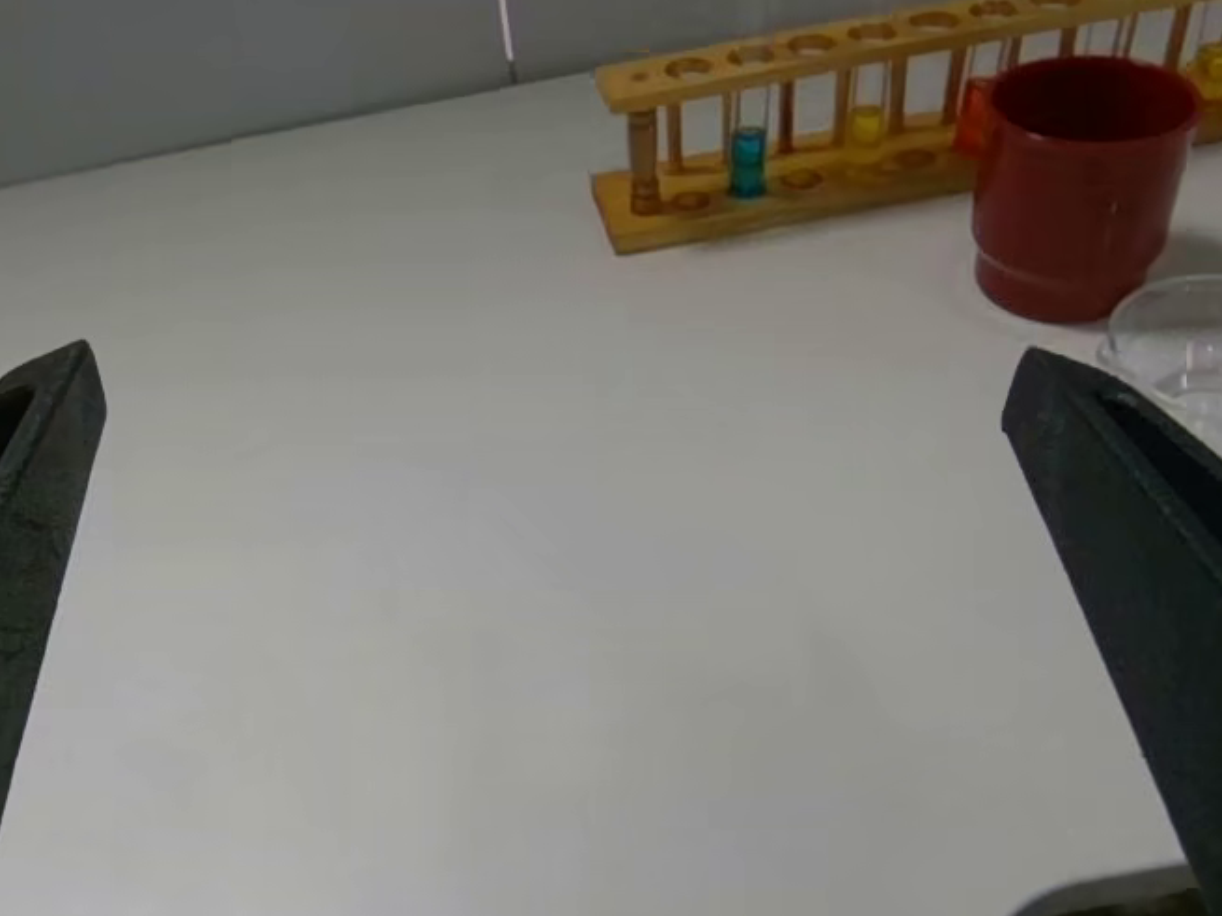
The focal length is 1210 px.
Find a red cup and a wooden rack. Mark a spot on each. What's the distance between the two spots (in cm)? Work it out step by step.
Red cup: pixel (1088, 241), depth ≈ 47.9 cm
Wooden rack: pixel (665, 204), depth ≈ 60.5 cm
Gap across the image ≈ 15.3 cm
Depth gap = 60.5 - 47.9 = 12.6 cm
Distance = √(gap across the image² + depth gap²) = √(15.3² + 12.6²) = 19.8 cm
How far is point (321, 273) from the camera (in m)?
0.62
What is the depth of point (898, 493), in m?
0.45
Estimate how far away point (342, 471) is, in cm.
51.2
